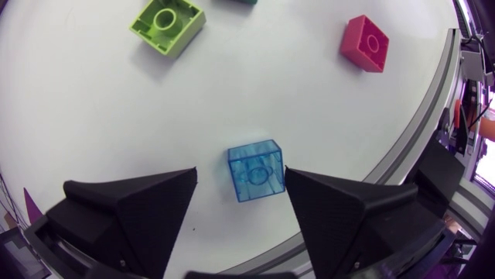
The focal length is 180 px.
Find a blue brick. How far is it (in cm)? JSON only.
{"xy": [255, 172], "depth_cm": 10.4}
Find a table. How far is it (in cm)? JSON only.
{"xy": [310, 101], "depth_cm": 11.6}
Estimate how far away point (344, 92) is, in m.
0.117
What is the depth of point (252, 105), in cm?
11.4
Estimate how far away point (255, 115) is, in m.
0.115
